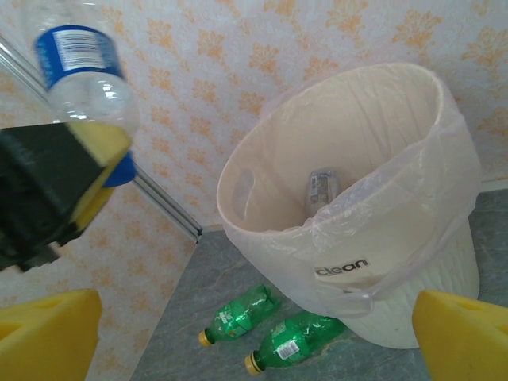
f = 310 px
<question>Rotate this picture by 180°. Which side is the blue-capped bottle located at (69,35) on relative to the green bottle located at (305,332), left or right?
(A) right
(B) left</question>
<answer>(A)</answer>
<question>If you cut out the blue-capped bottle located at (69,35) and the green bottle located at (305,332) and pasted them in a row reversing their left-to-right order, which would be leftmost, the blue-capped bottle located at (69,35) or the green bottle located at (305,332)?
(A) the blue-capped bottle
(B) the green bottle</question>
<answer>(B)</answer>
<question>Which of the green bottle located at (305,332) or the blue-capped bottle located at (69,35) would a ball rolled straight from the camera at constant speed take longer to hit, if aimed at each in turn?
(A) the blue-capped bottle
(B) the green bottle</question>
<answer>(B)</answer>
